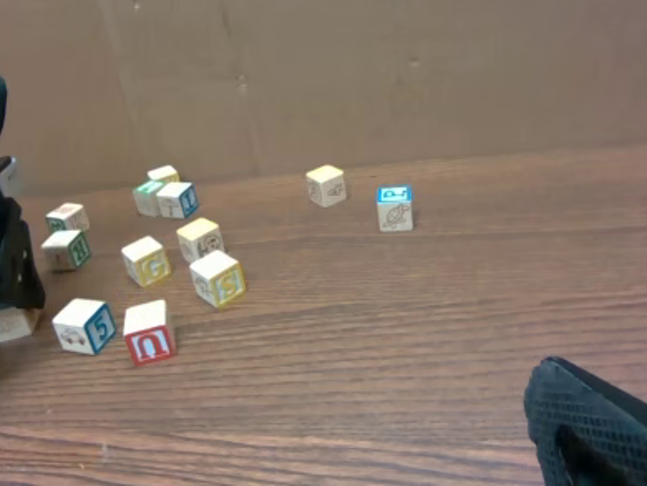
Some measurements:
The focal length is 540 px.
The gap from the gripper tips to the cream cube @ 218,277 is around 13in.
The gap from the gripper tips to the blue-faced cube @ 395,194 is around 16in.
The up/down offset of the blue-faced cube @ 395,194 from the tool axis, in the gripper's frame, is 5in down.
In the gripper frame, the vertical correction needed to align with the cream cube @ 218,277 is 7in down.
